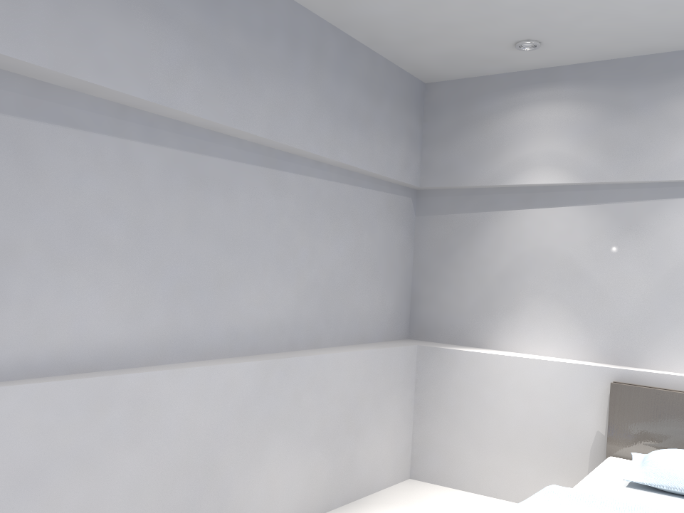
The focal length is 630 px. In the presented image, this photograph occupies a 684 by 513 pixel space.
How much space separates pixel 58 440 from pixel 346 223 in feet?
7.00

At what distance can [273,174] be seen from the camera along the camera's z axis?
3374 millimetres

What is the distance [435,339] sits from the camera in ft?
14.8

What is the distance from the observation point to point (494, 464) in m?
3.98

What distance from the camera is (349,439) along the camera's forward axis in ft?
12.2

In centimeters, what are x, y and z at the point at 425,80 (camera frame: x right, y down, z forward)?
(59, -125, 446)

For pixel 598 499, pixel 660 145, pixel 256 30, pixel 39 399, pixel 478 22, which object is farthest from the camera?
pixel 660 145

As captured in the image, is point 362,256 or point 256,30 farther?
point 362,256

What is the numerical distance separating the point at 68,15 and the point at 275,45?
3.76 feet

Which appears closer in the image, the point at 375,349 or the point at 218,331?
the point at 218,331

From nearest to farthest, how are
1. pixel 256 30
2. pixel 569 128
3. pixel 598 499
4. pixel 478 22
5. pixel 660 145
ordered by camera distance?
pixel 598 499, pixel 256 30, pixel 478 22, pixel 660 145, pixel 569 128

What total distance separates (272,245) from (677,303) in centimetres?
234

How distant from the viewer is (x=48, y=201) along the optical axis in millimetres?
2359

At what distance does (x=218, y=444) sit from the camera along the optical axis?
115 inches

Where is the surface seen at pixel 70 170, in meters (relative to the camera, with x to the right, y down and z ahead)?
(-1.05, -0.33, 2.43)

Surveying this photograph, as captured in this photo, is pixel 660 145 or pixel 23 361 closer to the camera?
pixel 23 361

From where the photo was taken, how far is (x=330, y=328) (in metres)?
3.84

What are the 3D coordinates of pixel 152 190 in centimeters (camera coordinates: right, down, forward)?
(-82, -29, 274)

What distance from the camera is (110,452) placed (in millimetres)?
2496

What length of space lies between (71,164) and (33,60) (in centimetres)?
43

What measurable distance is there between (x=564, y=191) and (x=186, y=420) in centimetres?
270

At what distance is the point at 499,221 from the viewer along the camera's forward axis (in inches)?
168

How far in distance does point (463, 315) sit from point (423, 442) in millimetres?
905
